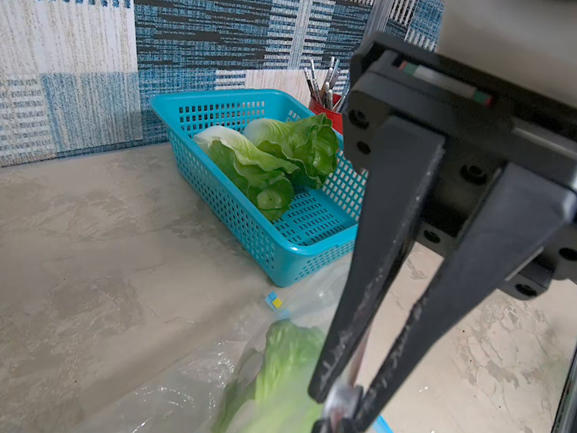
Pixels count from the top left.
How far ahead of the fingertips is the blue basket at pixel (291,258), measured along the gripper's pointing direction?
About 28.4 cm
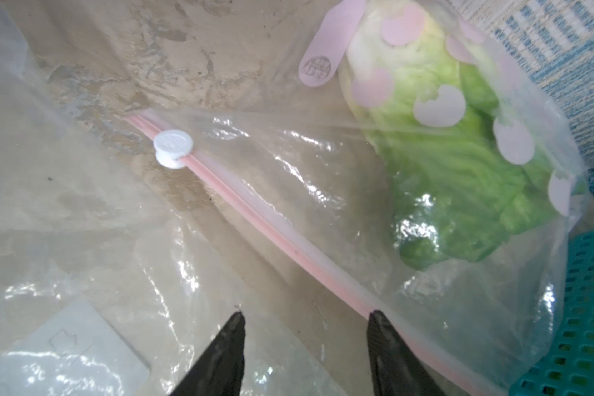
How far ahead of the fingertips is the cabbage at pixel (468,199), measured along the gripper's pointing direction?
About 6.2 cm
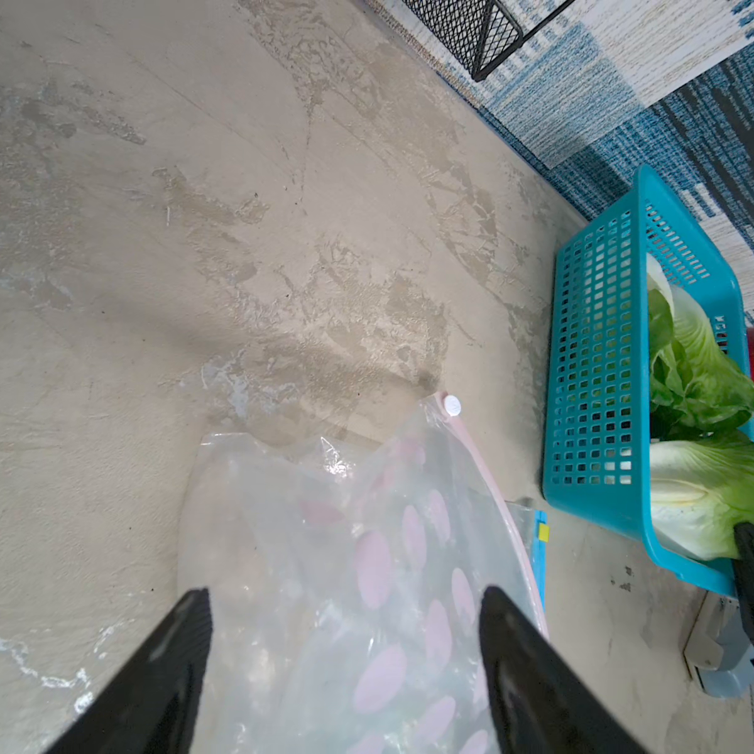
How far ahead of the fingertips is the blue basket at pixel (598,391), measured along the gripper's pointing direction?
About 26.6 cm
